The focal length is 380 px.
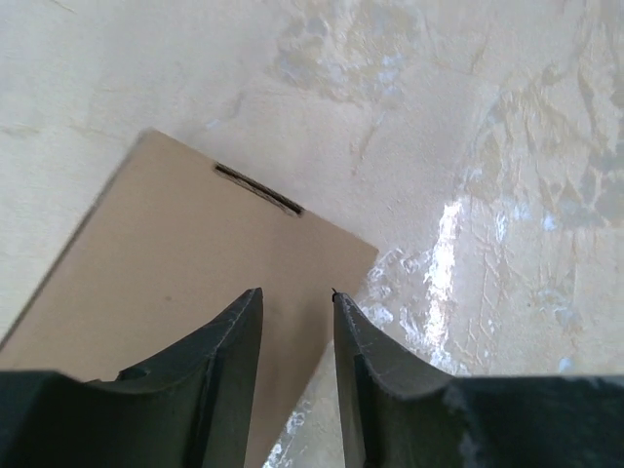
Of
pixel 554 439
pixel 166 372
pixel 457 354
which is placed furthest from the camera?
pixel 457 354

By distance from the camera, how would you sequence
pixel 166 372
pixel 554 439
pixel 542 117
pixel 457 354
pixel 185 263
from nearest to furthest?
1. pixel 554 439
2. pixel 166 372
3. pixel 185 263
4. pixel 457 354
5. pixel 542 117

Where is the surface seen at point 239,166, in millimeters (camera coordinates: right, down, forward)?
(-46, -41, 220)

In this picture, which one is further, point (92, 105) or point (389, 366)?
point (92, 105)

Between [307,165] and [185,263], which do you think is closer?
[185,263]

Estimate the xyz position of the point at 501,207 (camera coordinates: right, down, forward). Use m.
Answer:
(0.104, -0.017, 0.214)

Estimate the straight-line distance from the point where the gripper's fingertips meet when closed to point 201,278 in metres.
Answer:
0.039

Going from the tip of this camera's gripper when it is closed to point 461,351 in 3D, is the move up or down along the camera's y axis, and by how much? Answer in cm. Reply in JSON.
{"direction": "down", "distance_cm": 3.6}

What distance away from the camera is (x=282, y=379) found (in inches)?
6.23

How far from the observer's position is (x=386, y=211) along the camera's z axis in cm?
21.5

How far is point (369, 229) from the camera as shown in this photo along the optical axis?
0.213 metres

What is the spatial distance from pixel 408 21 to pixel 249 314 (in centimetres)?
21.2

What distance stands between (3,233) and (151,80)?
0.123m

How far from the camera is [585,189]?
0.706 ft

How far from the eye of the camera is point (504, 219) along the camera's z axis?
21.3cm

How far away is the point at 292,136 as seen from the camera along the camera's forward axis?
223mm

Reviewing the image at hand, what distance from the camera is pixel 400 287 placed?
207 millimetres

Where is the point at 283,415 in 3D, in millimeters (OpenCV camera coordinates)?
(-15, 76, 162)

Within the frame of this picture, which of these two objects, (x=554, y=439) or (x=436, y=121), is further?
(x=436, y=121)

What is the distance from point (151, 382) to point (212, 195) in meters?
0.102

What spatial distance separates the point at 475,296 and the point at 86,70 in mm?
267

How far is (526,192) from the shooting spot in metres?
0.216

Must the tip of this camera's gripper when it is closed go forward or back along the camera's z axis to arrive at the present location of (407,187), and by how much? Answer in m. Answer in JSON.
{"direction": "forward", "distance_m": 0.069}

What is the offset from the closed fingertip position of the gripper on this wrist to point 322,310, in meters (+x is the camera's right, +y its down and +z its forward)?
(0.010, 0.006, 0.009)

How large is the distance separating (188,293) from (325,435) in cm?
10.7

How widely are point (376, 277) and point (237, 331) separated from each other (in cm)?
12.0

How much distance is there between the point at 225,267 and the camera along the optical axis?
0.501 ft
